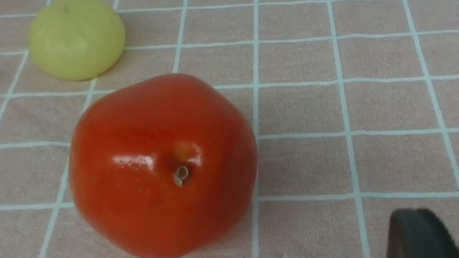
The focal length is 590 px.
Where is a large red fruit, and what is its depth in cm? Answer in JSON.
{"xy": [164, 140], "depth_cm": 22.0}
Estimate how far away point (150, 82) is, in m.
0.254
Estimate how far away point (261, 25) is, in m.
0.384
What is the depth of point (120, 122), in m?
0.228
